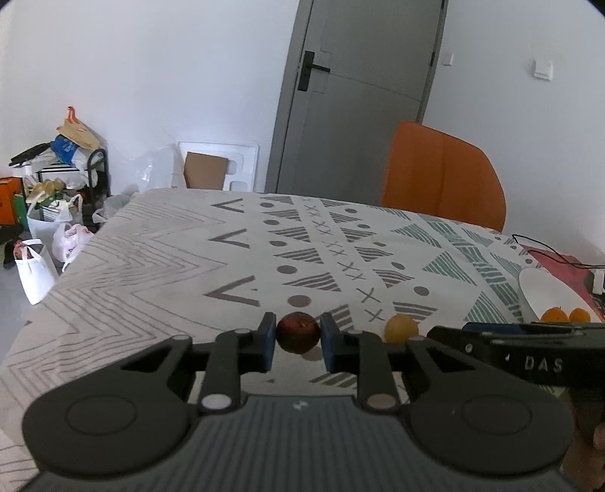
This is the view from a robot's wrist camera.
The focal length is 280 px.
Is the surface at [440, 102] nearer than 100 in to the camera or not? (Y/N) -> Y.
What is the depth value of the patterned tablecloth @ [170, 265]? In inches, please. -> About 9.3 in.
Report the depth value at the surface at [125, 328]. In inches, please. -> The camera is 6.4 in from the surface at [125, 328].
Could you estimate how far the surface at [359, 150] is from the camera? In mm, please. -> About 1607 mm from the camera.
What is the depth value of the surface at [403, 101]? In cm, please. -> 147.5 cm, roughly.
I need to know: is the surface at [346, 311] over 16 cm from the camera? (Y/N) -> Y.
